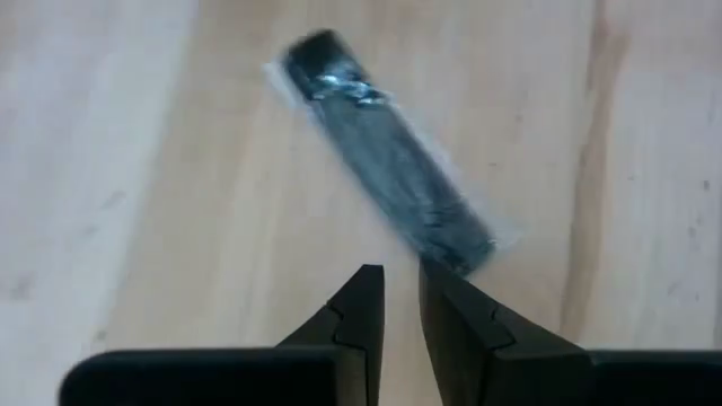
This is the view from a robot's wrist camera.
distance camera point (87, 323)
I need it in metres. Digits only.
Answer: 0.159
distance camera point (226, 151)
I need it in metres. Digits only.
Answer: 0.163
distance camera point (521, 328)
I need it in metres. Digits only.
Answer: 0.065
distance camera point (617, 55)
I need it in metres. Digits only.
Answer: 0.142
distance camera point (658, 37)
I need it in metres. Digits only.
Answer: 0.141
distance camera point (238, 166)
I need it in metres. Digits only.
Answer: 0.161
